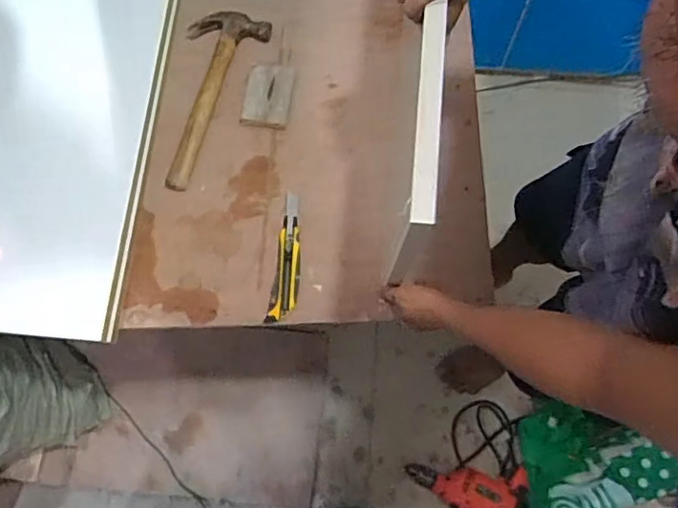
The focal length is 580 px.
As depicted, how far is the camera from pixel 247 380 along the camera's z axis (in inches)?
51.74

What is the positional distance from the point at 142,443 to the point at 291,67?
2.886ft

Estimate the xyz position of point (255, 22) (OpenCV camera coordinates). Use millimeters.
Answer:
(-142, -393, 978)

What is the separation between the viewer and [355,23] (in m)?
0.992

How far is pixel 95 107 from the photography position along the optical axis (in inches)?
36.60

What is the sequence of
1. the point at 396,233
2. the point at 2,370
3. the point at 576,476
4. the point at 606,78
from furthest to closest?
the point at 606,78 → the point at 576,476 → the point at 2,370 → the point at 396,233

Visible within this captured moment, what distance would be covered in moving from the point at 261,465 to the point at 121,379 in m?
0.372

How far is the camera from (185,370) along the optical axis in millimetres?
1305

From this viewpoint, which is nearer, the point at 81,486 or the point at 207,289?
the point at 207,289

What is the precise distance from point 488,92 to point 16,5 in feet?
3.645

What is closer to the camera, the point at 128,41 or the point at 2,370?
the point at 128,41

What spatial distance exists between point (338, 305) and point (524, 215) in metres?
0.372

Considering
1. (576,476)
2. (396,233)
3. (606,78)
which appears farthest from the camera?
(606,78)

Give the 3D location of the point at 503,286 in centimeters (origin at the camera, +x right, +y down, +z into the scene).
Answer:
(39.6, 7.9, 138.4)

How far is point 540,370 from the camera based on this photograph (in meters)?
0.512

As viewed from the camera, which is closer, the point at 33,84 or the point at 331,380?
the point at 33,84

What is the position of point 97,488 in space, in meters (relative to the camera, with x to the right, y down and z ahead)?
(-0.528, 0.513, 1.259)

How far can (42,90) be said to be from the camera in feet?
2.997

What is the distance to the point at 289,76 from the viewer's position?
952 mm

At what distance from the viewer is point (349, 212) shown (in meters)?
0.898

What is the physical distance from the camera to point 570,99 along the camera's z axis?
154.3cm

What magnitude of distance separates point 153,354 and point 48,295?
49.0 centimetres

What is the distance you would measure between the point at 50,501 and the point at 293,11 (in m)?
1.124
